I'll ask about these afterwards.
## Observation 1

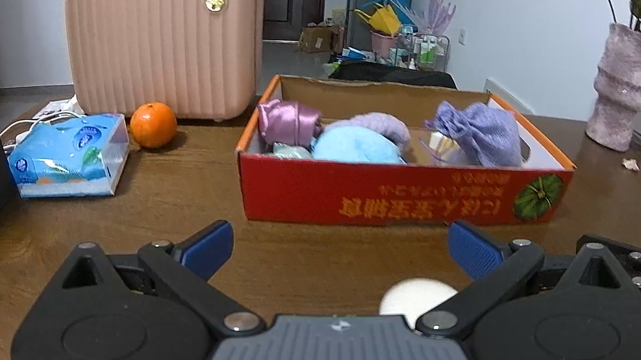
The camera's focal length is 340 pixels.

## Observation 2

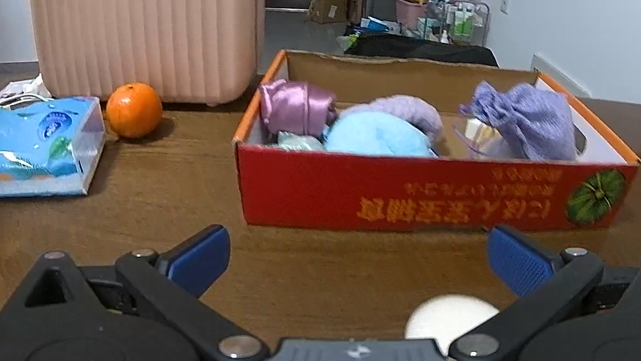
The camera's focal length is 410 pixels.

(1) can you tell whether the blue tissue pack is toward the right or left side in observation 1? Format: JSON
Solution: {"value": "left"}
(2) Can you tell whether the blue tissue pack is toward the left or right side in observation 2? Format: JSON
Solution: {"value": "left"}
